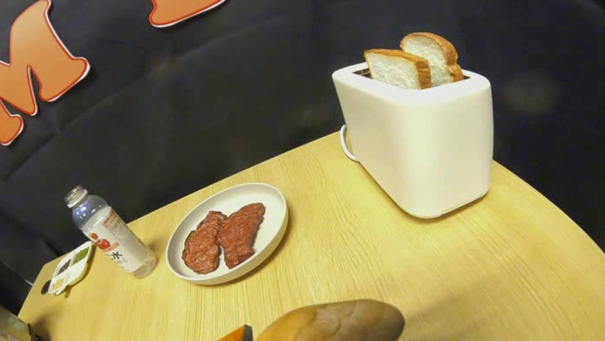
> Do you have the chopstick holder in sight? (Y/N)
N
> depth of the counter near 490,279
20.3 cm
